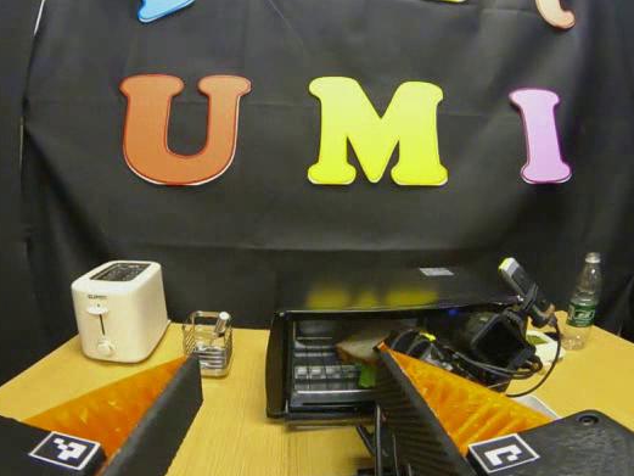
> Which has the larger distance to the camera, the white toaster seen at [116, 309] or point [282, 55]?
point [282, 55]
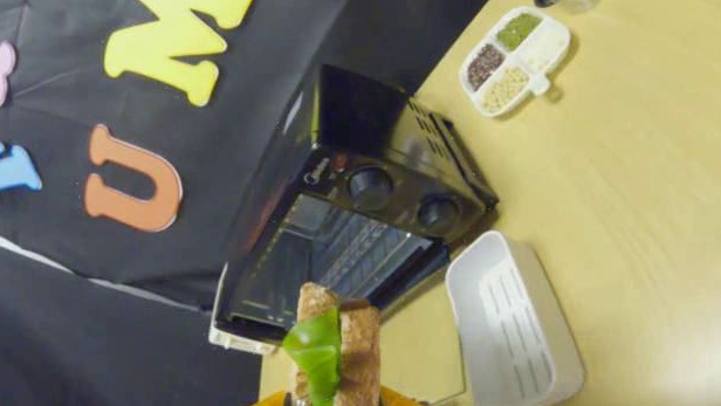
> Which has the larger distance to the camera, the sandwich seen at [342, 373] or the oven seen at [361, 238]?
oven
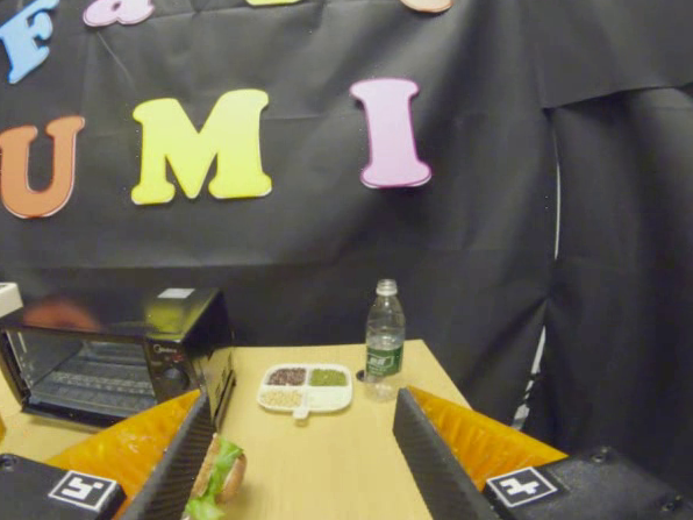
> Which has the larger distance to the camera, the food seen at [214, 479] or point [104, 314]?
point [104, 314]
